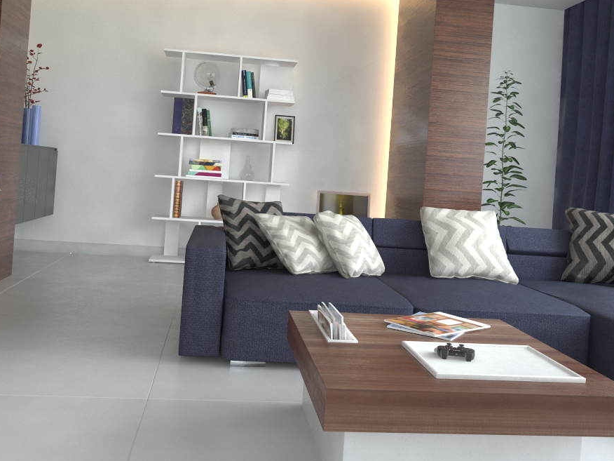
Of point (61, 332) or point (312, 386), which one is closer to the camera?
point (312, 386)

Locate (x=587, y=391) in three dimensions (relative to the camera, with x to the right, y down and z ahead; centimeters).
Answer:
(70, 40, 161)

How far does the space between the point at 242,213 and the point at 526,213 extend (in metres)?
3.53

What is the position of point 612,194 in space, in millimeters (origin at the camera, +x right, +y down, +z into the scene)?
(2430, -288, 4969)

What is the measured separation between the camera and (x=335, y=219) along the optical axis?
10.8 ft

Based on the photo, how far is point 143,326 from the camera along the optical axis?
3.22 m

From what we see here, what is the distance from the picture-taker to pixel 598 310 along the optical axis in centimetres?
291

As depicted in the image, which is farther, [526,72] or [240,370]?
[526,72]

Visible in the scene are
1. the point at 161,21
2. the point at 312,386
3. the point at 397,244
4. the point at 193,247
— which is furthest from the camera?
the point at 161,21

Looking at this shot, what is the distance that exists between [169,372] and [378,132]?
3718 mm

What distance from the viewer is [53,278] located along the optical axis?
14.0 feet

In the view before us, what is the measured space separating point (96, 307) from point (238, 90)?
95.1 inches

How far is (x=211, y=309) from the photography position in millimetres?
2668

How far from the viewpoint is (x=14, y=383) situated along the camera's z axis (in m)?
2.31

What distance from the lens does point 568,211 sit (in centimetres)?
387

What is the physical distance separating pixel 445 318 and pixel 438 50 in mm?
2864

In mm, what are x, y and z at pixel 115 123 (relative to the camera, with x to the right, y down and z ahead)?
(-1705, -944, 5405)

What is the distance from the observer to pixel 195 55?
5.22 m

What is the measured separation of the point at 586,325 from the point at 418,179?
2.13 meters

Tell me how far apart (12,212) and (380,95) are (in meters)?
3.30

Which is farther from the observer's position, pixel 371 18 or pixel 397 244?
pixel 371 18

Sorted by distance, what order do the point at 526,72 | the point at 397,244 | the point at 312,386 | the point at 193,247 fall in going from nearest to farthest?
1. the point at 312,386
2. the point at 193,247
3. the point at 397,244
4. the point at 526,72

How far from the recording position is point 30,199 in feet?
15.4
